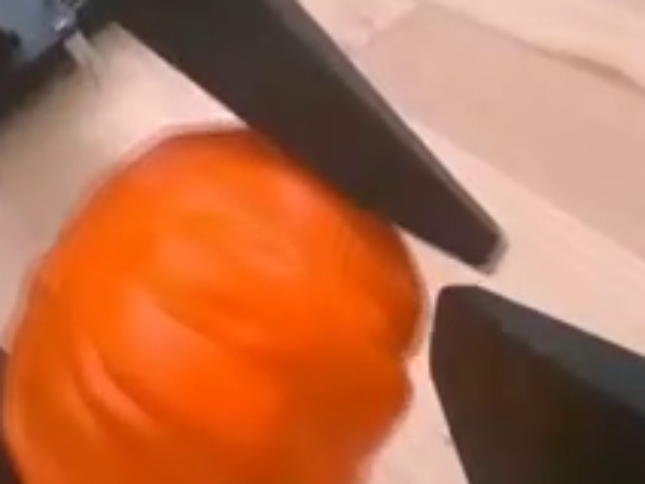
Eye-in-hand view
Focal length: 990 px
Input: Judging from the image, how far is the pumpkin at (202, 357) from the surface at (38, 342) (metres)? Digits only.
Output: 0.020
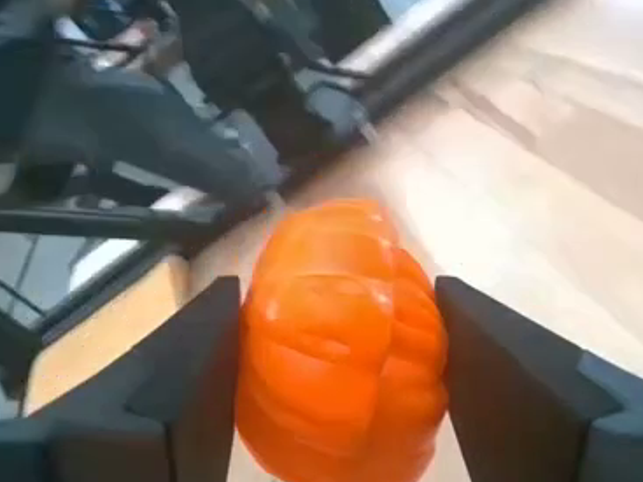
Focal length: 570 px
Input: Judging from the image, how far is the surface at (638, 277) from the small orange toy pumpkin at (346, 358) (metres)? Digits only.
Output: 0.237
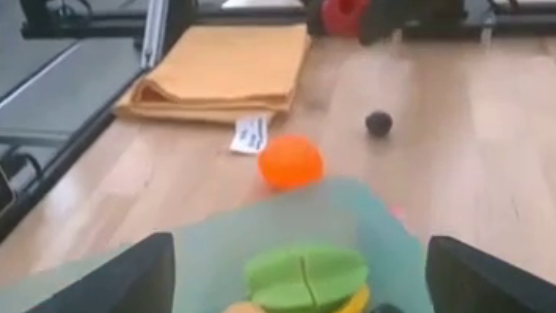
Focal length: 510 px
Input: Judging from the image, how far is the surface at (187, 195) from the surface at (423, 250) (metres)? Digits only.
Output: 0.221
